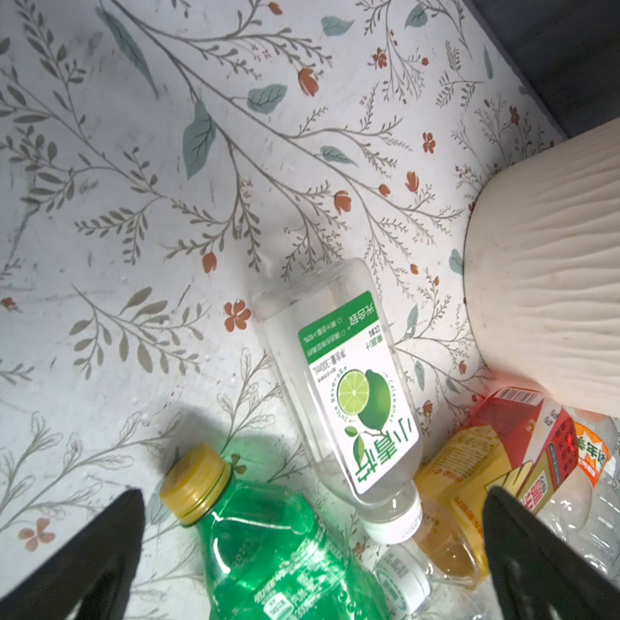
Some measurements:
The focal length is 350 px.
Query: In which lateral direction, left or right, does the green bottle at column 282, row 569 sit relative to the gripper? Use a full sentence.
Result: The green bottle at column 282, row 569 lies to the gripper's left.
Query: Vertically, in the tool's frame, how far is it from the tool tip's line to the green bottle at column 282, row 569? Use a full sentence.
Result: In end-effector coordinates, the vertical delta from the gripper's pointing axis to the green bottle at column 282, row 569 is 92 millimetres down.
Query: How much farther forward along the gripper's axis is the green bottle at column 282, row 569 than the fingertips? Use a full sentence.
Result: The forward distance from the fingertips along the gripper's pointing direction to the green bottle at column 282, row 569 is 37 millimetres.
